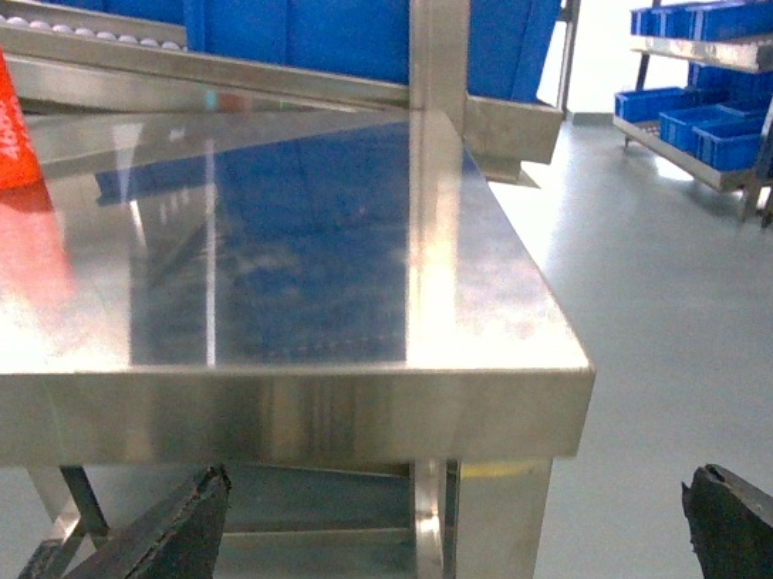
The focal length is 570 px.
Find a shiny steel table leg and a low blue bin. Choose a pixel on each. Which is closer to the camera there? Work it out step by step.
Shiny steel table leg: pixel (500, 495), depth ~ 23.9 cm
Low blue bin: pixel (340, 36), depth ~ 70.3 cm
Compare the depths: 23.9 < 70.3
Closer: shiny steel table leg
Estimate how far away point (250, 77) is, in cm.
67.4
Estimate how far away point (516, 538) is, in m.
0.25
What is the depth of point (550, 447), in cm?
21.7
